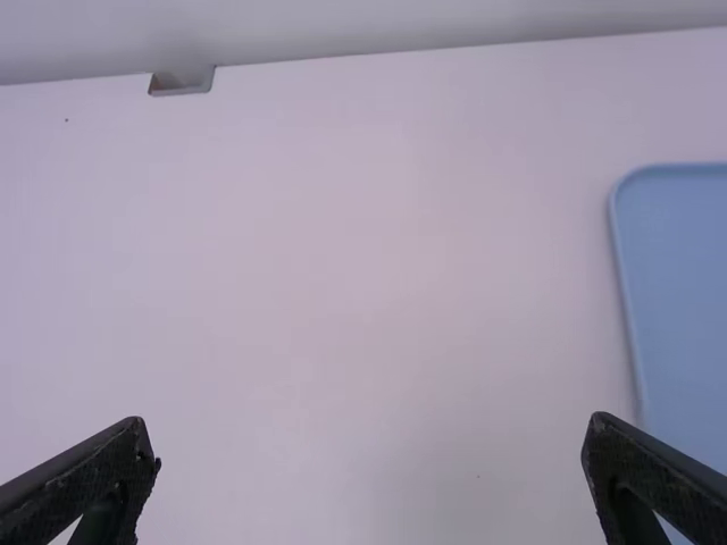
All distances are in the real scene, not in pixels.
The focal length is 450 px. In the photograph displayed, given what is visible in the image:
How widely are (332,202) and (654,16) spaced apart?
1.055 feet

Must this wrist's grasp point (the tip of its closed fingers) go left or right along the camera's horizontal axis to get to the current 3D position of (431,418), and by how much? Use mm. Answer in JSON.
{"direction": "right", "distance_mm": 40}

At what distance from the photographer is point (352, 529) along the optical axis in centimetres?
26.0

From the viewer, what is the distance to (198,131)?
1.296 feet

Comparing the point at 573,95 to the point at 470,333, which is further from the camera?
the point at 573,95

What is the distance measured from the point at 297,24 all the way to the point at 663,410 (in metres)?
0.416

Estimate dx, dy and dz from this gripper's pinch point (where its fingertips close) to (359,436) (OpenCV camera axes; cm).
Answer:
(-0.4, 6.5, 18.4)

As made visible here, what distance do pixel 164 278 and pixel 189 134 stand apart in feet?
0.456

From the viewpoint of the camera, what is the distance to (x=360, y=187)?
1.145 ft

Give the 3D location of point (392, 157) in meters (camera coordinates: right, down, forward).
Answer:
(0.022, -0.096, 0.356)

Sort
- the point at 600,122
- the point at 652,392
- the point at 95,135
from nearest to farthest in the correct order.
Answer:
1. the point at 652,392
2. the point at 600,122
3. the point at 95,135

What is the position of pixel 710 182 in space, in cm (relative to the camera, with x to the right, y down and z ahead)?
(24.1, -6.7, 30.7)

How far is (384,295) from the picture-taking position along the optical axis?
31.2 cm

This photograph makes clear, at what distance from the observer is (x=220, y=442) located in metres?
0.289

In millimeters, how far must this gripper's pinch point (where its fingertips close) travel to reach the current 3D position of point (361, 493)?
196

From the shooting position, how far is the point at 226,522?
0.270 metres

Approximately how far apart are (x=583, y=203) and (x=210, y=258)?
0.916ft

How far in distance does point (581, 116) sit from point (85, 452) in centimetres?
38.1

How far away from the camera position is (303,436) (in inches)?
11.17

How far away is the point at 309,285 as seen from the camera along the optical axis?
0.323 meters

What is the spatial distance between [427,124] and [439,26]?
10.9cm

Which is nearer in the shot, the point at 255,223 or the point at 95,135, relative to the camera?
the point at 255,223

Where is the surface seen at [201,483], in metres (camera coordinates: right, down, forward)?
(-0.104, 0.130, 0.281)

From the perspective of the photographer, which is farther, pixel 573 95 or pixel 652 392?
pixel 573 95

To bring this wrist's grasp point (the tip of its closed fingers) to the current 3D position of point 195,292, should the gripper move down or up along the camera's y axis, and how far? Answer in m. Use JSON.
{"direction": "up", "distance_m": 0.024}

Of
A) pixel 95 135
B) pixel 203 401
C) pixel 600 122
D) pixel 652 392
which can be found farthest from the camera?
pixel 95 135

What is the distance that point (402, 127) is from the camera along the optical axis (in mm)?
366
